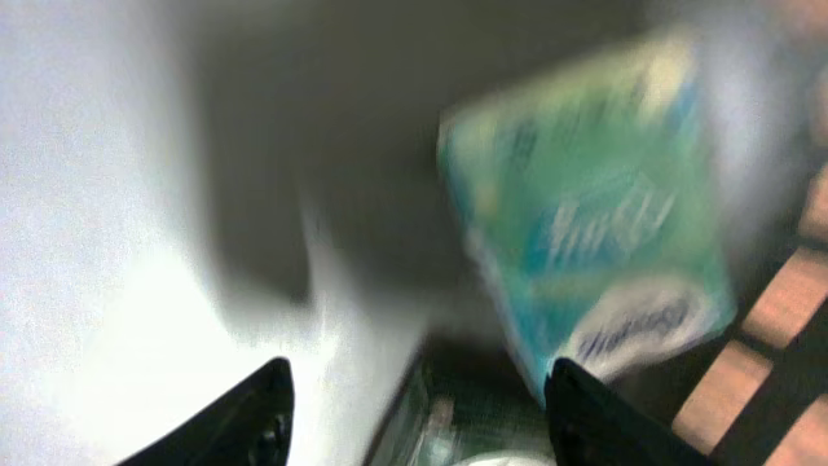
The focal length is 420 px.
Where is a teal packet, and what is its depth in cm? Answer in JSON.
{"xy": [573, 161], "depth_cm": 8.7}
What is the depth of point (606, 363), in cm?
10.2
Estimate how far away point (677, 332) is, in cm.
10.3
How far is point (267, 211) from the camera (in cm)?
10.3
